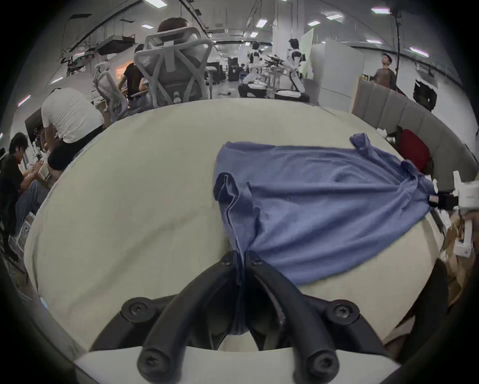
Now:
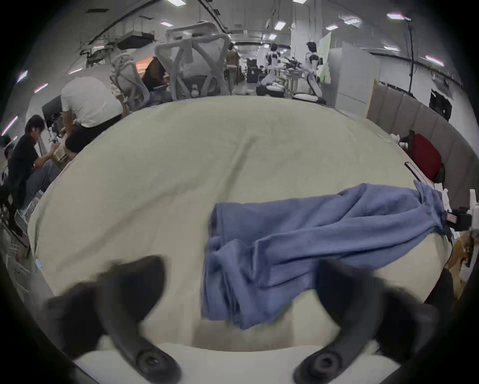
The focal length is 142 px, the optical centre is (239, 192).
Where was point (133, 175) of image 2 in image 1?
[122, 203]
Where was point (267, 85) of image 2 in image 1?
[249, 84]
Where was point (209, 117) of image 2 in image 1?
[193, 127]
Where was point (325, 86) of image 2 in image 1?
[308, 82]
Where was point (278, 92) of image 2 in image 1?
[261, 90]
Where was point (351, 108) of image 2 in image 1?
[334, 102]
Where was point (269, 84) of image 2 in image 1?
[250, 82]
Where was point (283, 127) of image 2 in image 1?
[271, 135]
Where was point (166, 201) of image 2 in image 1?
[162, 234]
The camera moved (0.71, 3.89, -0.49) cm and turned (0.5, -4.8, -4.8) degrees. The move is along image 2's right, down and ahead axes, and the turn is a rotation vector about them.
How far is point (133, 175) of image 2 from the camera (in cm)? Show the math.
In image 1: (122, 203)
Lens distortion: too large to triangulate
Estimated depth ≈ 23.0 cm
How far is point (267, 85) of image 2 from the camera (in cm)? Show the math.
In image 1: (249, 84)
Lens distortion: too large to triangulate
Estimated depth ≈ 288.7 cm
